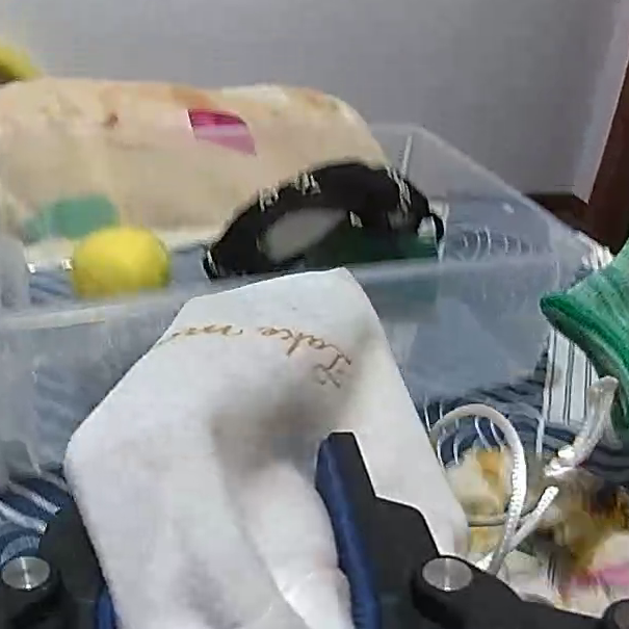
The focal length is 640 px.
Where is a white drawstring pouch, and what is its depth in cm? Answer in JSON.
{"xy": [239, 453], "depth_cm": 9.6}
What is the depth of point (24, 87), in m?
0.769
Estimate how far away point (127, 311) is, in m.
0.193
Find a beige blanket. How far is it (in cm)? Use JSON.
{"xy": [114, 152], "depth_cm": 69.3}
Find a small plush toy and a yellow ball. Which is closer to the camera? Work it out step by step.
Small plush toy: at (593, 536), depth ≈ 18.2 cm
Yellow ball: at (120, 261), depth ≈ 28.3 cm
Comparison: 18.2 < 28.3
Answer: small plush toy
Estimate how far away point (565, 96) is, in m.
2.028
